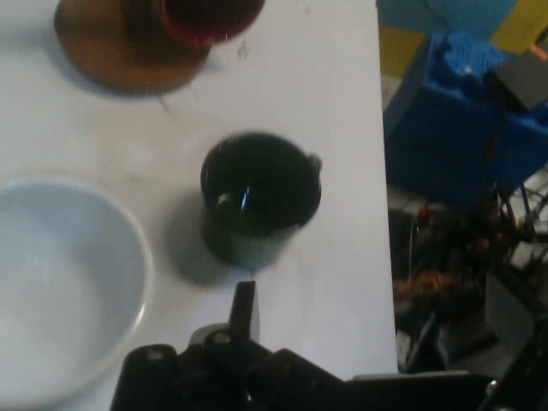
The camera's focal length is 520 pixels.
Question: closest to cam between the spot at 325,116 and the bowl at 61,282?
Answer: the bowl at 61,282

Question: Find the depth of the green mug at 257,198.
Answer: 42.1 centimeters

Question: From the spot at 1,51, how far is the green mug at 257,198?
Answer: 26.6 centimeters

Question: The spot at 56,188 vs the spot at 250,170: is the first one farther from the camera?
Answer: no

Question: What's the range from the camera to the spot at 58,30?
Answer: 48.1 centimeters

